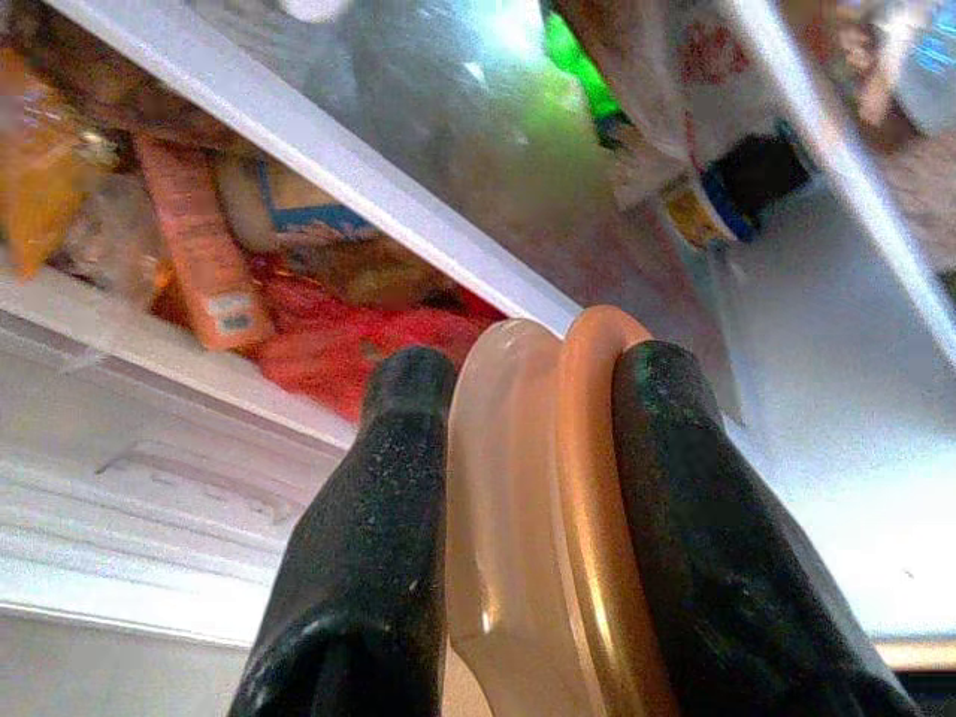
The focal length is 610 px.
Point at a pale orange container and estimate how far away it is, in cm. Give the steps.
Location: (224, 305)
Edge pixels: (169, 250), (226, 228)
Span in pixels = sqrt((226 - 169)^2 + (250 - 228)^2) = 61 px
True span ≈ 3.7 cm
Distance = focal length * true span / span in pixels = 610 * 3.7 / 61 = 37.0 cm
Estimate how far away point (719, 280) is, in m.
0.577
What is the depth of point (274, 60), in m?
0.288
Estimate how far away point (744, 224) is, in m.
0.552
